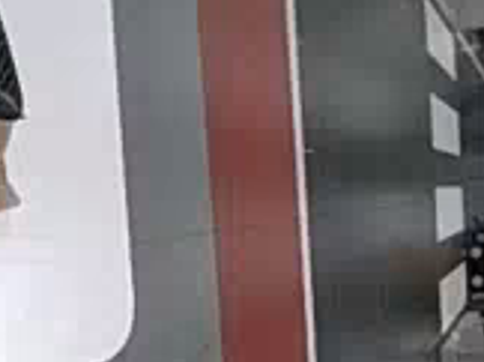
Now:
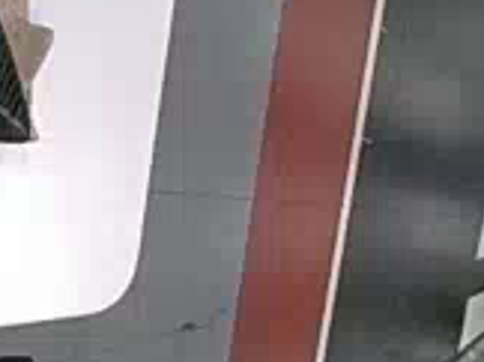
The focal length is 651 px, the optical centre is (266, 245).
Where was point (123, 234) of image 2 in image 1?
[114, 281]
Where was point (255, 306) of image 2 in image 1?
[239, 336]
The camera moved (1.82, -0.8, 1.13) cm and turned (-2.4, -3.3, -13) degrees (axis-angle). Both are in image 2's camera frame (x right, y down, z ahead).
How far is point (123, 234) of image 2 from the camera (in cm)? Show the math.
In image 1: (114, 281)
Lens distortion: small
Corrected for the turn = (114, 281) rotated by (2.4, 3.3, 13) degrees = (152, 223)
Shift in x = 152 - 123 = 29 px
Pixels from centre = 152 - 266 = -114 px
Depth = (focal length · move right - pixels from centre · move ahead) / shift = (651 · 1.82 - (-114) · 1.13) / 29 = (1184.82 - (-128.82)) / 29 = 1313.64 / 29 = 45.3 cm
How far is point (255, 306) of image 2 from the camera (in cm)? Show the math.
In image 1: (239, 336)
Lens distortion: small
Corrected for the turn = (239, 336) rotated by (2.4, 3.3, 13) degrees = (260, 304)
Shift in x = 260 - 255 = 5 px, too small to triangulate
Depth ≈ 242.1 cm
